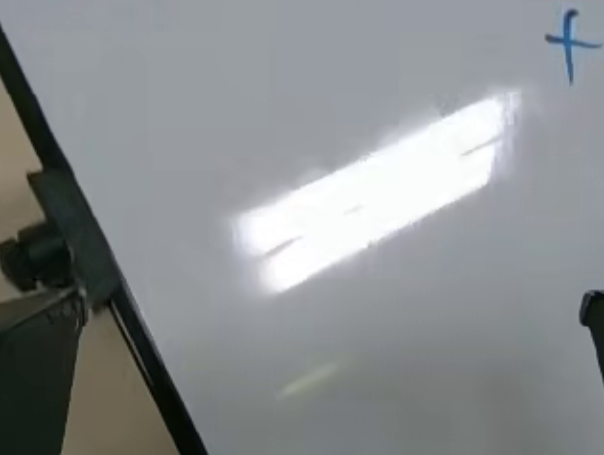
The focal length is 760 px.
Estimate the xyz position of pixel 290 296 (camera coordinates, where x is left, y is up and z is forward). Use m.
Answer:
(0.003, -0.015, 0.166)

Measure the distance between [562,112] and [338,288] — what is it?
0.253 ft

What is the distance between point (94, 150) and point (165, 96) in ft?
0.07

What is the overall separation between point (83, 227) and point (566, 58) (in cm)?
13.0

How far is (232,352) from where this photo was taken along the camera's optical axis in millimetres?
160

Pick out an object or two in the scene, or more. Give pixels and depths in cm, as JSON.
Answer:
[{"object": "knob", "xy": [33, 256], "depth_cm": 15.1}]

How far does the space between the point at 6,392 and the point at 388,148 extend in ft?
0.40

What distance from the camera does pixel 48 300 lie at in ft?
0.31

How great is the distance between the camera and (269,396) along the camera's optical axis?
15.9 centimetres

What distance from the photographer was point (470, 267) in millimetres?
178

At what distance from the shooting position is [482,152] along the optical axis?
187mm

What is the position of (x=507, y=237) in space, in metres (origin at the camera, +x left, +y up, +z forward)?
(-0.049, -0.002, 0.183)

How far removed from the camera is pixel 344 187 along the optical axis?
176 millimetres

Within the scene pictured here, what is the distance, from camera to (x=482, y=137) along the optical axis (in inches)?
7.39

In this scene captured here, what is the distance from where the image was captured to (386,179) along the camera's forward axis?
0.18 meters
